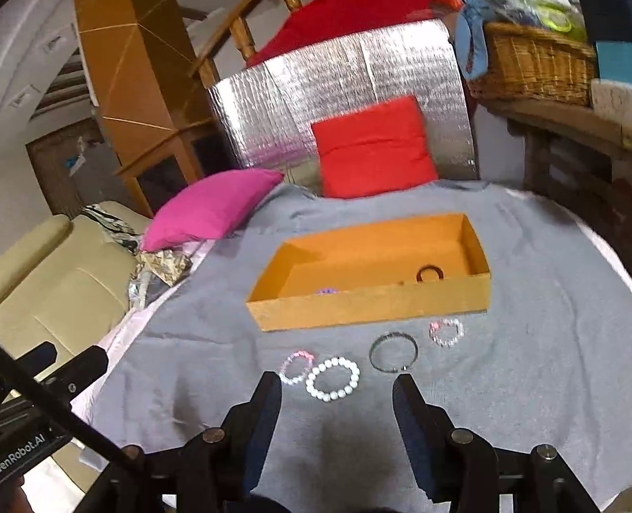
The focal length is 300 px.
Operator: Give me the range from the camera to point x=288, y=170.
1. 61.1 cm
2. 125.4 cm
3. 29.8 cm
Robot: 2.
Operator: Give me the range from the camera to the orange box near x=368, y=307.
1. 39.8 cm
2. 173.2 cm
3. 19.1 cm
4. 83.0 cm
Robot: 1.
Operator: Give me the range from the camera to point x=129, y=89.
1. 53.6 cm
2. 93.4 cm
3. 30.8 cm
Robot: 2.
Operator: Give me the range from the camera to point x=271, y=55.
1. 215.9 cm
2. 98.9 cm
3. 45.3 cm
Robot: 2.
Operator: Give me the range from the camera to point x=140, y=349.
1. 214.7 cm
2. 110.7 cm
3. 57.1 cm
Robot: 3.
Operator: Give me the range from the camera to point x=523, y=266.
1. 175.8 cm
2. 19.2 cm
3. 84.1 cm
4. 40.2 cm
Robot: 4.
